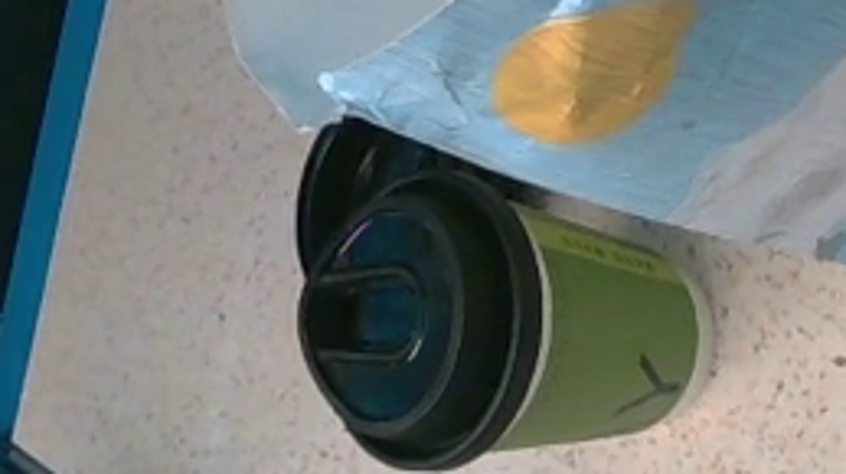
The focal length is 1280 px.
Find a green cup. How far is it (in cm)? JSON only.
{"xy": [478, 325], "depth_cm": 35.2}
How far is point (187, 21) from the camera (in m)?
0.74
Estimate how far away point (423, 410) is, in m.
0.35
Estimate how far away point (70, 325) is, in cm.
78.2
